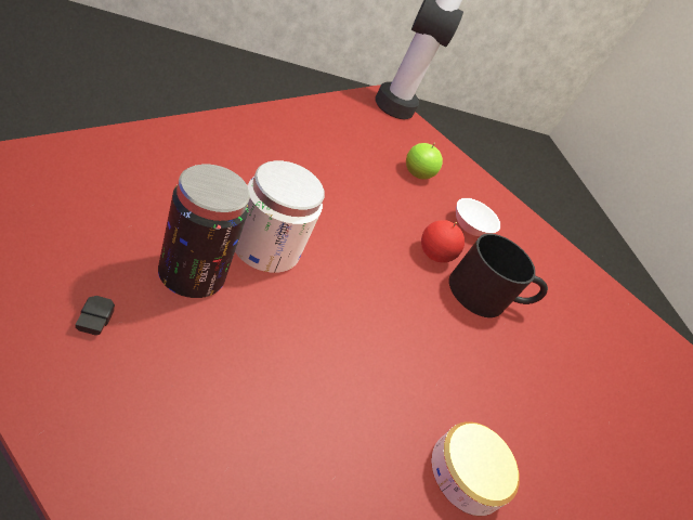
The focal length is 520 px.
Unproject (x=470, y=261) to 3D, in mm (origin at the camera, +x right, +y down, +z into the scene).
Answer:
(166, 2, 703)

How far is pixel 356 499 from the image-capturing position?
18.93 inches

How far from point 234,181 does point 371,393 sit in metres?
0.27

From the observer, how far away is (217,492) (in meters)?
0.44

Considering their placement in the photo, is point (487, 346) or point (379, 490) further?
point (487, 346)

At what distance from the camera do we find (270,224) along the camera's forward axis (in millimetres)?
570

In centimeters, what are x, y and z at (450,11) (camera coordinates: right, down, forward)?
(18.2, -43.2, 91.0)

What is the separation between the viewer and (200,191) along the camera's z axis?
48.4 centimetres

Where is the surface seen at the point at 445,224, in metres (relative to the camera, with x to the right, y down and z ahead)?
(0.140, -0.050, 0.739)

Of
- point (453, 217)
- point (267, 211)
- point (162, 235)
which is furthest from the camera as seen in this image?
point (453, 217)

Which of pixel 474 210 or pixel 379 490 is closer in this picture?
pixel 379 490

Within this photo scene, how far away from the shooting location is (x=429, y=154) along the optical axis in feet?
2.85

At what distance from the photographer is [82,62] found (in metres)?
2.24

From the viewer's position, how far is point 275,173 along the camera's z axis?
58.4 cm

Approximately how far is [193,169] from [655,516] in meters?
0.64

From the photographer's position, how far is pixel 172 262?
52.7 centimetres

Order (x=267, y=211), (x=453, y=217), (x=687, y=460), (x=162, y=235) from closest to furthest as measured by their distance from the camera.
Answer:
(x=267, y=211) → (x=162, y=235) → (x=687, y=460) → (x=453, y=217)

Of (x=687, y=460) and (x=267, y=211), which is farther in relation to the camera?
(x=687, y=460)

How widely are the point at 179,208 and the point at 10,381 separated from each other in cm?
20.1

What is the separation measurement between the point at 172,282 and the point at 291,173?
0.18 metres

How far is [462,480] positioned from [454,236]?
1.112 feet

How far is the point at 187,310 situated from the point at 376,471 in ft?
0.83

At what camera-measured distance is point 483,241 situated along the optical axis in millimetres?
734
